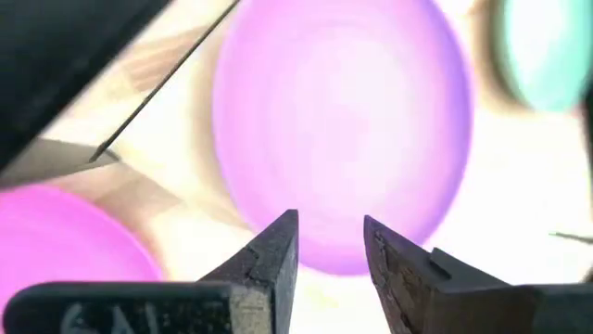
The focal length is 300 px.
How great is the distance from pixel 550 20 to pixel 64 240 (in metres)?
0.546

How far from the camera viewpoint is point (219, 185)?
168mm

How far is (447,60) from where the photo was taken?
218mm

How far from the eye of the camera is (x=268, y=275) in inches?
2.44

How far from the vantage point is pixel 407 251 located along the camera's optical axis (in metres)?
0.073

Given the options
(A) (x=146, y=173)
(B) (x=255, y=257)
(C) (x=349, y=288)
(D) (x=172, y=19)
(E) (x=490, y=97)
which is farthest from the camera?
(E) (x=490, y=97)

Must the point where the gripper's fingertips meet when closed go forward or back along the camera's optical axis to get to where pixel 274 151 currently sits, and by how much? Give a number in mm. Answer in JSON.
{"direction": "forward", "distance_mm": 73}

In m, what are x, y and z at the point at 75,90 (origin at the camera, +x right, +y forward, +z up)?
(-0.125, 0.169, 0.044)

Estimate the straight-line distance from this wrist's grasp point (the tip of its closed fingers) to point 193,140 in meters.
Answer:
0.089

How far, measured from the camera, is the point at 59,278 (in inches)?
6.65

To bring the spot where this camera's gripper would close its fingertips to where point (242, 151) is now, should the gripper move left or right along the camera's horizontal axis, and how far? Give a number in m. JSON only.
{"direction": "left", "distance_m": 0.042}

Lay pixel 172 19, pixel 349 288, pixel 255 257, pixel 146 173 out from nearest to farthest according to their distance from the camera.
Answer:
pixel 255 257, pixel 146 173, pixel 172 19, pixel 349 288

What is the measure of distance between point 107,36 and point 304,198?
150 millimetres

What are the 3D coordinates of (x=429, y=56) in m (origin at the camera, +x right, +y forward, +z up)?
(0.096, 0.219, 0.082)

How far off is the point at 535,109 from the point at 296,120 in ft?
1.074

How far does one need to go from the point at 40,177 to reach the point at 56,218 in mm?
24

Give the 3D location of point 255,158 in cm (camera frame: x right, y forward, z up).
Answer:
(-2.4, 17.6, 0.6)

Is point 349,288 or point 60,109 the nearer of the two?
point 60,109

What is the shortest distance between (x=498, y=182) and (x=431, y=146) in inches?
4.67

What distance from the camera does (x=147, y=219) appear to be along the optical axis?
7.51 inches

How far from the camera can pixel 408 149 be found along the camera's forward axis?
0.762ft

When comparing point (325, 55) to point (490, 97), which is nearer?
point (325, 55)

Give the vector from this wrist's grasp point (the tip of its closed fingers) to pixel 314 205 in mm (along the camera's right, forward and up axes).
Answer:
(1, 89, -6)

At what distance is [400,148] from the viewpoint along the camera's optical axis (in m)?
0.229

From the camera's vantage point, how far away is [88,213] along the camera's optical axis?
170mm

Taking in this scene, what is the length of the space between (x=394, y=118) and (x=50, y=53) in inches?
8.50

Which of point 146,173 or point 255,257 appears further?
point 146,173
